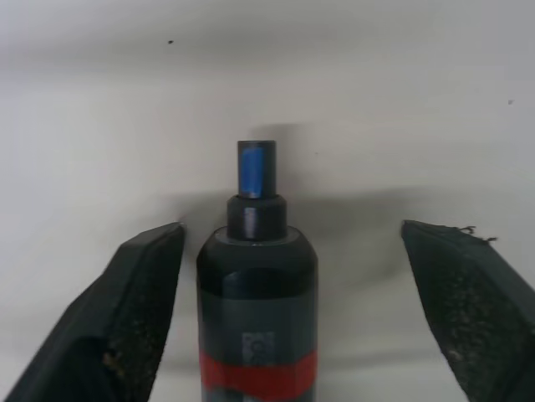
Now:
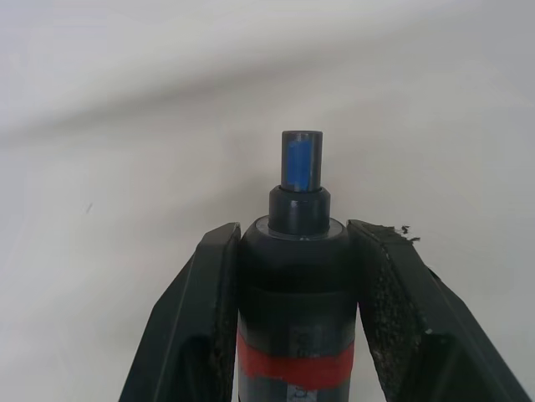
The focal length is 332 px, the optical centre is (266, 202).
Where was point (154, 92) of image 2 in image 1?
out of view
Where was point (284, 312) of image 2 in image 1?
moved
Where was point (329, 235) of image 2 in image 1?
on the gripper
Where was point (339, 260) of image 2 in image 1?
on the gripper
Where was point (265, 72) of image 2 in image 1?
out of view
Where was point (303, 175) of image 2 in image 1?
moved
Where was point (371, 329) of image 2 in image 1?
on the gripper
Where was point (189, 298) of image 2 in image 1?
on the gripper
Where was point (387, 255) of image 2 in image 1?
on the gripper
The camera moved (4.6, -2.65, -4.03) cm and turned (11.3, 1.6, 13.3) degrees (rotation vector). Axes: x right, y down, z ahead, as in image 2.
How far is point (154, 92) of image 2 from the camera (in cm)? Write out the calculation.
Same point in image 1: out of view, so can't triangulate
Depth by eye ~ 14.7 cm
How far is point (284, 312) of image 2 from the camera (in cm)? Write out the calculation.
Same point in image 1: it moved, so can't triangulate
Depth by eye ~ 8.1 cm
